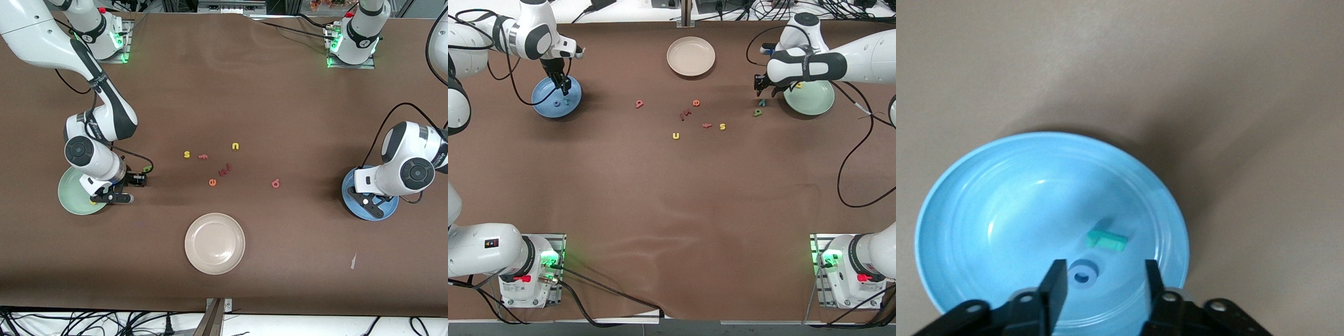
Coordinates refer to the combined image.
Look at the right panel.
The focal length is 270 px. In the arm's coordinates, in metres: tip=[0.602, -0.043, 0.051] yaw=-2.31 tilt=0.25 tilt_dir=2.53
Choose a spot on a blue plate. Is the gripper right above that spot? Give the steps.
Blue plate: pixel (980, 182)
Spot straight below the gripper: (1106, 229)
Error right in the picture ~ -0.088 m
Error up in the picture ~ 0.043 m
Picture right, in the arm's axes = (cos(yaw), sin(yaw)) = (cos(-2.31), sin(-2.31)) = (-0.674, -0.739)
Picture up, in the arm's axes = (-sin(yaw), cos(yaw)) = (0.739, -0.674)
Move = error right * picture right + error up * picture up = -0.088 * (-0.674, -0.739) + 0.043 * (0.739, -0.674) = (0.091, 0.036) m
New position = tip + move = (0.602, -0.043) + (0.091, 0.036) = (0.693, -0.007) m
Length of the move = sqrt(0.091**2 + 0.036**2) = 0.098 m
Lined up (within 0.02 m)? 0.098 >= 0.02, so no
